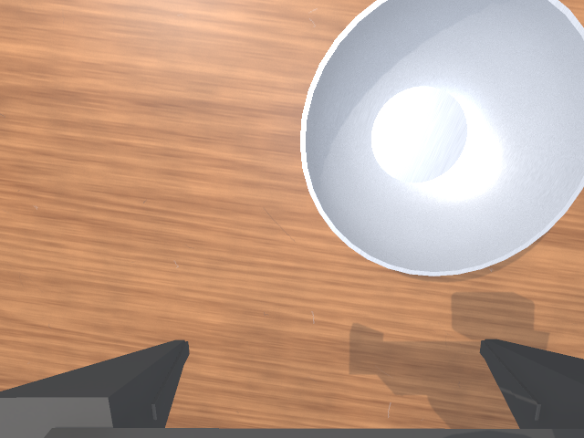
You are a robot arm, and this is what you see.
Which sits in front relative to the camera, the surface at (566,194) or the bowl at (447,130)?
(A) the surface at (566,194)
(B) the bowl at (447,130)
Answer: A
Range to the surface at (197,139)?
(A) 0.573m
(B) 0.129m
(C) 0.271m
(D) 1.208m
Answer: C
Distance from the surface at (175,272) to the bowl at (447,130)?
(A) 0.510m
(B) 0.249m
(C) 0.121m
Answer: B
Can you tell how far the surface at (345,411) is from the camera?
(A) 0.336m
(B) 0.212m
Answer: A
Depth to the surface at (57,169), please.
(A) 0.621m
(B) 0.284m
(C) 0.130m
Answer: B
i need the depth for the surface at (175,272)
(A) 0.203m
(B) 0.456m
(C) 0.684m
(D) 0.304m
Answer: D
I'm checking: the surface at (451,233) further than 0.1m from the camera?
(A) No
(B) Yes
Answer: B
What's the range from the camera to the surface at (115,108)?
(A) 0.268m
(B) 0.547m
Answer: A
